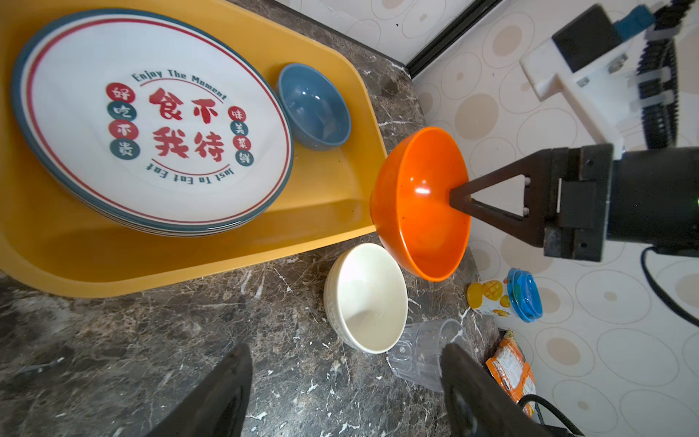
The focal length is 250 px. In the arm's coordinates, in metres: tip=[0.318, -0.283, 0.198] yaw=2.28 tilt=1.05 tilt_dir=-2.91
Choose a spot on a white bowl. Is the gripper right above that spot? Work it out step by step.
White bowl: pixel (365, 299)
Spot straight below the gripper: (216, 345)
Error right in the picture ≈ 0.174 m
Error up in the picture ≈ 0.049 m
Picture right, in the arm's axes = (cos(yaw), sin(yaw)) = (cos(2.28), sin(2.28)) = (-0.651, 0.759)
Picture up, in the arm's axes = (-sin(yaw), cos(yaw)) = (-0.759, -0.651)
Move = error right · picture right + error up · picture up = 0.174 · (-0.651, 0.759) + 0.049 · (-0.759, -0.651) = (-0.150, 0.100) m
New position = tip + move = (0.318, -0.283) + (-0.150, 0.100) = (0.168, -0.183) m
Distance to move = √((-0.150)² + 0.100²) = 0.180 m
Lined up (within 0.02 m)? 0.180 ≥ 0.02, so no
